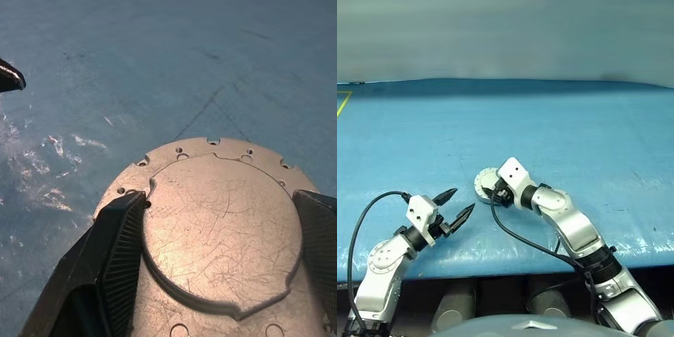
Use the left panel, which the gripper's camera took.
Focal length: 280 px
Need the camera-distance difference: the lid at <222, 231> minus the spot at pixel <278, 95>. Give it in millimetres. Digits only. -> -116
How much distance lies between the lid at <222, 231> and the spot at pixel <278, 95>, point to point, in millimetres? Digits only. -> 155
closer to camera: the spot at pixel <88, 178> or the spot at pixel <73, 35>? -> spot at pixel <88, 178>
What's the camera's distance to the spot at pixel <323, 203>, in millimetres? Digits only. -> 84
